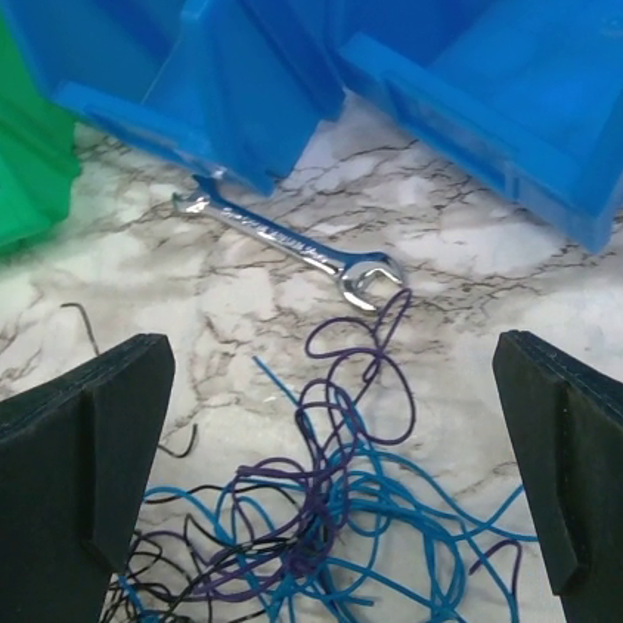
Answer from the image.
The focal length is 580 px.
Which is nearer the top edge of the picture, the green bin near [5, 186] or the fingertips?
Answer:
the green bin near [5, 186]
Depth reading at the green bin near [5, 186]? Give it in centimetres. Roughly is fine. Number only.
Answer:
31
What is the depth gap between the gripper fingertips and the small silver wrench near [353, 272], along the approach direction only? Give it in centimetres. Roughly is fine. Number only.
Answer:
10
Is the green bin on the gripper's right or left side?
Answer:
left
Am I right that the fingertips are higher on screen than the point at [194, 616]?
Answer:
yes
